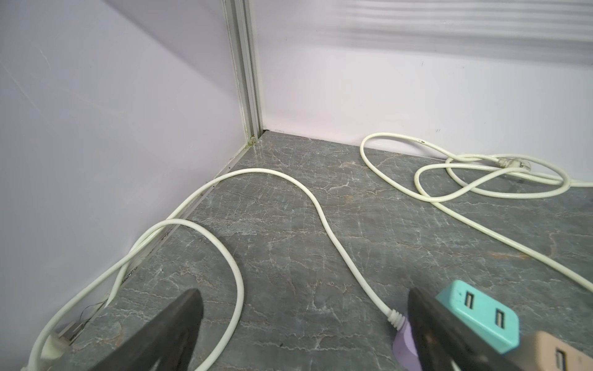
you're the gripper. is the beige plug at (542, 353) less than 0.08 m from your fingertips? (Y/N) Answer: N
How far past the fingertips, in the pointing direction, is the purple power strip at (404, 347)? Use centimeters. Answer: Roughly 3.5 cm
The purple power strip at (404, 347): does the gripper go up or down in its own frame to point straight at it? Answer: Down
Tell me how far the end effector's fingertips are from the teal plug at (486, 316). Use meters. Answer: Roughly 0.144 m
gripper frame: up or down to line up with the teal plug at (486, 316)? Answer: Down
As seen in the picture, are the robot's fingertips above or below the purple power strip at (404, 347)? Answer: Above
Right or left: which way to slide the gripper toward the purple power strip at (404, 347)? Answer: Right
